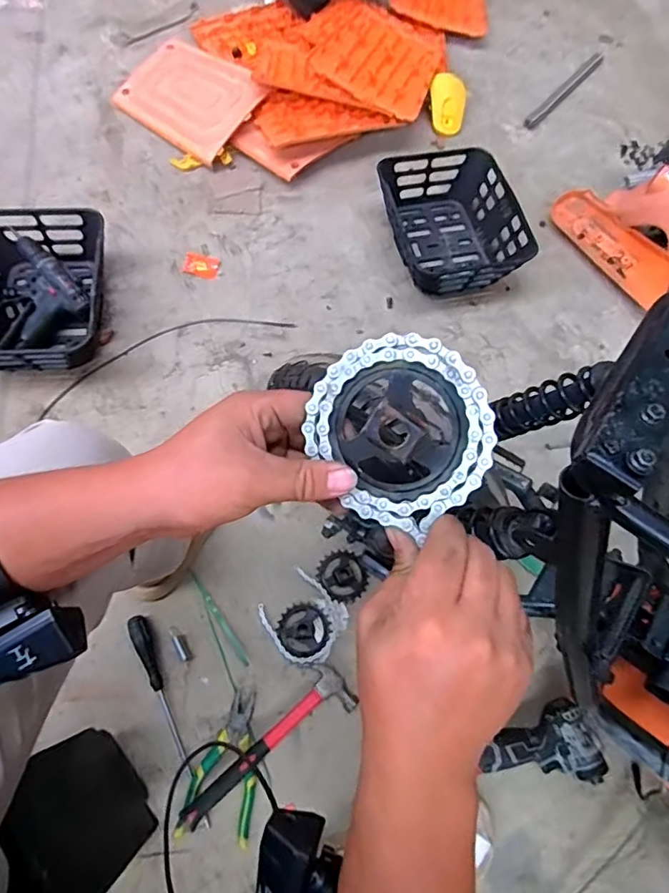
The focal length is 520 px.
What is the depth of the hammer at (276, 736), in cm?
74.0
